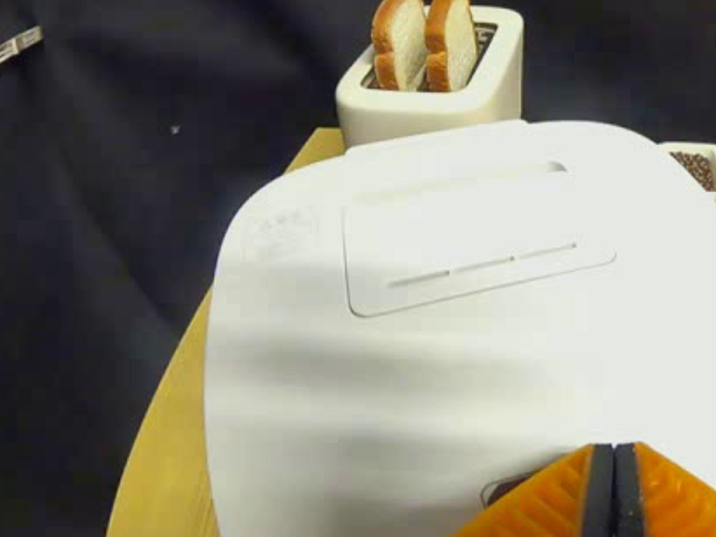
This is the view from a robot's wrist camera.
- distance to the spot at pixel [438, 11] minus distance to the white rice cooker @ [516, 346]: 0.18 m.
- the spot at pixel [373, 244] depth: 0.23 m.
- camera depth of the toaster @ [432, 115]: 0.36 m.
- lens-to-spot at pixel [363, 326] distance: 0.20 m.
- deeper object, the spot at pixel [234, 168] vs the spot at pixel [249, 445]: The spot at pixel [234, 168].
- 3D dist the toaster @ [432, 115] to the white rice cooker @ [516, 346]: 0.23 m.
